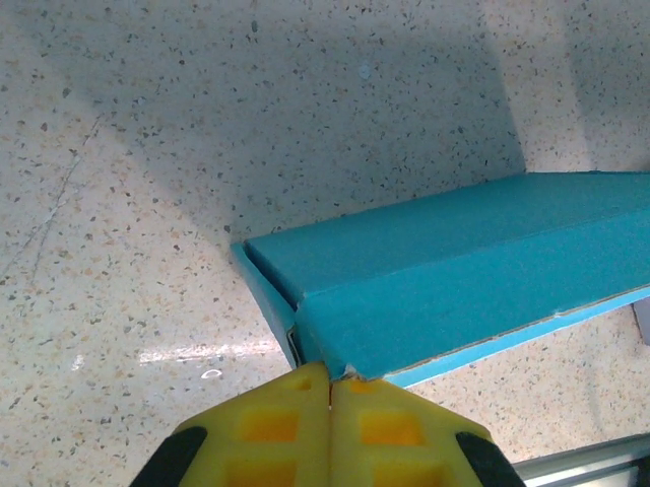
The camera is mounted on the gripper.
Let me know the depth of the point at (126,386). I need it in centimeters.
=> Around 21.2 centimeters.
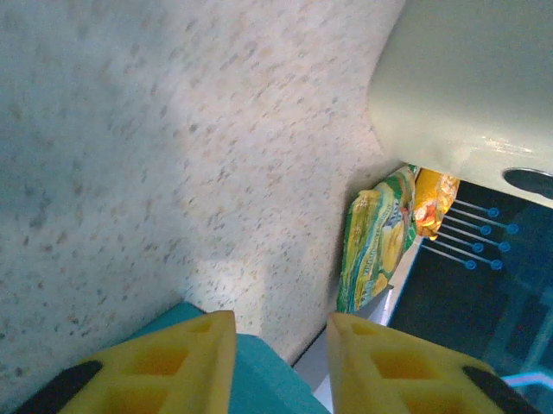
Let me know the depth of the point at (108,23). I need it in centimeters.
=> Around 9.8 centimeters.
